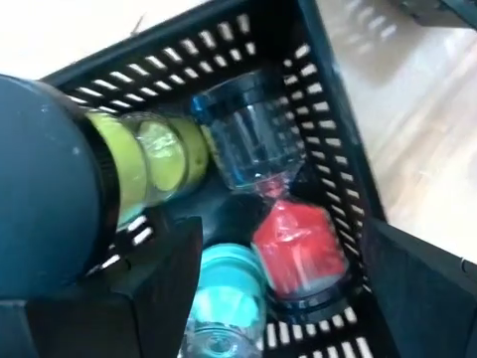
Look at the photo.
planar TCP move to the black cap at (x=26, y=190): Left by 5.6 cm, up by 3.2 cm.
